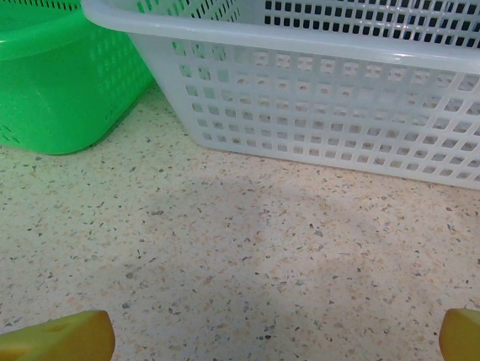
up/down in my cam frame to face the green basket at (72, 72) Answer: Up.
up/down in my cam frame to face the white basket at (433, 102) Answer: Up.
The white basket at (433, 102) — depth? Answer: 15.3 cm.
what's the forward distance to the green basket at (72, 72) from the fingertips along the gripper's pointing direction Answer: 13.5 cm.
What lateral correction lines the TCP up with the white basket at (433, 102)? Answer: Right: 7.4 cm.
